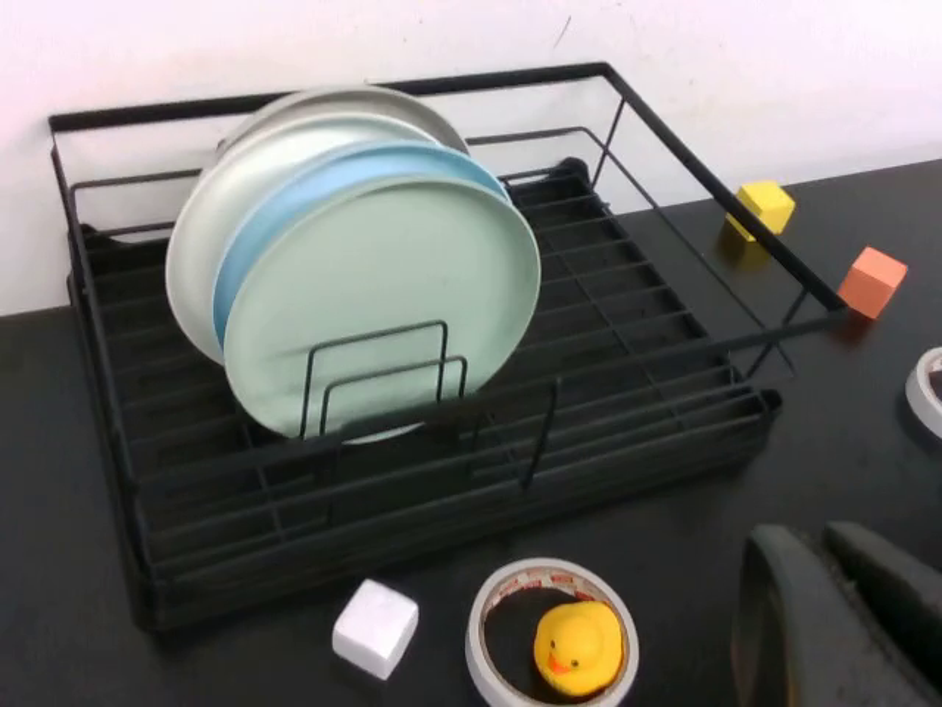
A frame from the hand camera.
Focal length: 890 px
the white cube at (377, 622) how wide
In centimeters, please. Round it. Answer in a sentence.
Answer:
The width across the white cube at (377, 622) works out to 4 centimeters.
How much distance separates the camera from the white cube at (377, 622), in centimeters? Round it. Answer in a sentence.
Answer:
Measured from the camera, the white cube at (377, 622) is 47 centimeters away.
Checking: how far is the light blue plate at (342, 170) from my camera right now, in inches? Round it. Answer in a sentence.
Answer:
The light blue plate at (342, 170) is at a depth of 18 inches.
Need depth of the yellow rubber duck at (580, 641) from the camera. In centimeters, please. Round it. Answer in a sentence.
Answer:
The z-distance from the camera to the yellow rubber duck at (580, 641) is 47 centimeters.
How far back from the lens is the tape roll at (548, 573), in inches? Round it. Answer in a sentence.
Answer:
Looking through the camera, the tape roll at (548, 573) is about 21 inches away.
